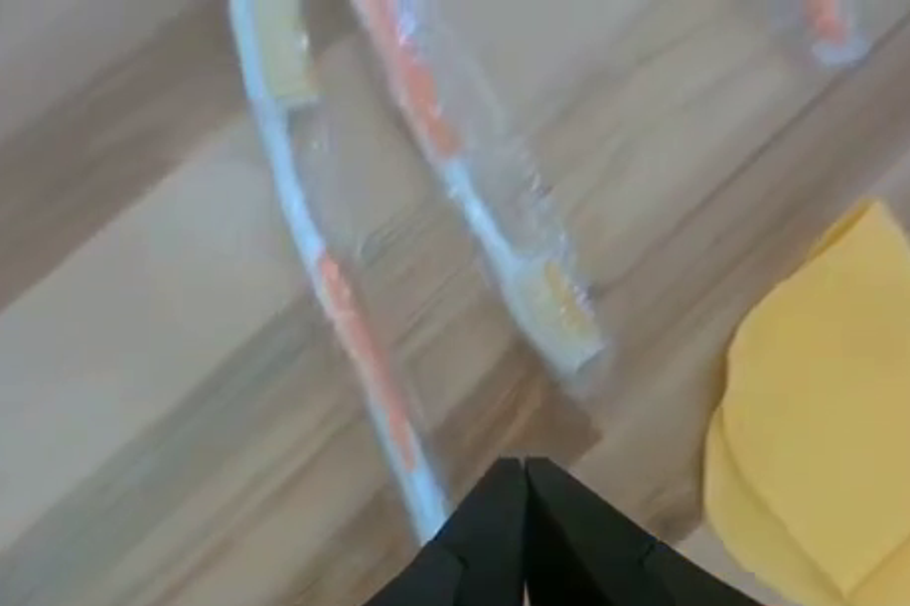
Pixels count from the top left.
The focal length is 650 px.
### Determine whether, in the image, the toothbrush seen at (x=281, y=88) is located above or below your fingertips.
above

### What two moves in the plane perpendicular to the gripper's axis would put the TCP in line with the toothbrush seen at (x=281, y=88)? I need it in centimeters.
left 5.9 cm, up 6.6 cm

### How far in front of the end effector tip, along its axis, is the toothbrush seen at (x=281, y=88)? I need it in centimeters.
7.9 cm

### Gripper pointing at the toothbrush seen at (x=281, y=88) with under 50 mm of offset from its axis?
nope

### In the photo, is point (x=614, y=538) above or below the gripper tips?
below

